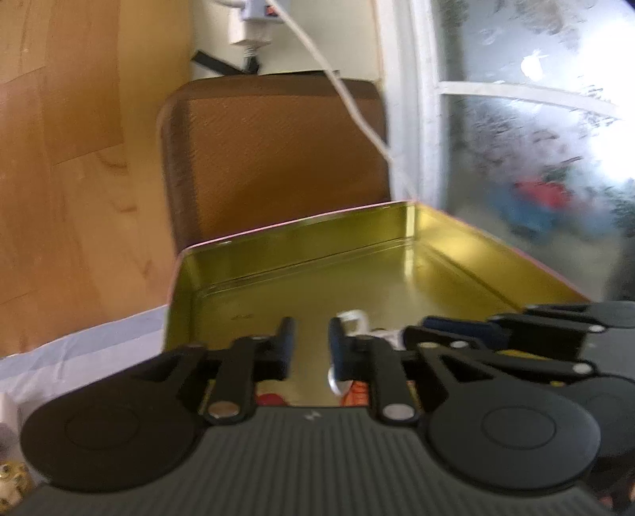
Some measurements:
Input: Which of these is closer to the viewer: the point at x=472, y=214 or the point at x=282, y=194?
Output: the point at x=282, y=194
Input: i need the depth for the point at x=96, y=313
(Unit: m)
Output: 0.306 metres
Input: distance from camera to the point at x=122, y=243, in m?
Output: 0.302 metres
Input: How far from the camera would you say the point at x=102, y=251 is, in m?
Output: 0.289 metres
Input: Which is the far one, the point at x=310, y=357 or the point at x=138, y=432?
Output: the point at x=310, y=357
Input: Estimate, in the real 3D scene, the distance from the point at x=102, y=251 to the point at x=472, y=214. (Unit: m)
Output: 0.547 metres
